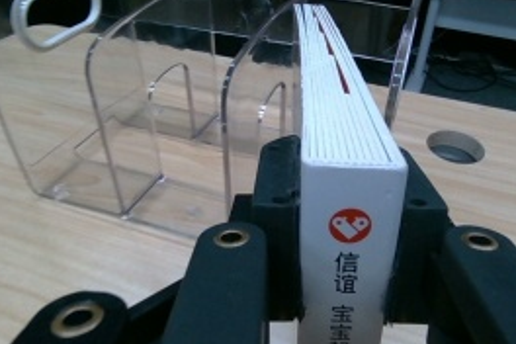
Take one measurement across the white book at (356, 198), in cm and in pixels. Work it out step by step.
Physical span: about 1.7 cm
Endpoints: (302, 199), (402, 198)
Apparent span = sqrt((402 - 302)^2 + (199 - 198)^2) = 100 px
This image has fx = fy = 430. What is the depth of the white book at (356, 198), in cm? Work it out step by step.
Depth = focal length * physical span / apparent span = 430 * 1.7 / 100 = 7.3 cm
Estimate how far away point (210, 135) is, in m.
0.365
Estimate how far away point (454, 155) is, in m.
0.386
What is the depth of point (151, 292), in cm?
25.0
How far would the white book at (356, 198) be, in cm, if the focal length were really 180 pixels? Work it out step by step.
Depth = focal length * physical span / apparent span = 180 * 1.7 / 100 = 3.1 cm
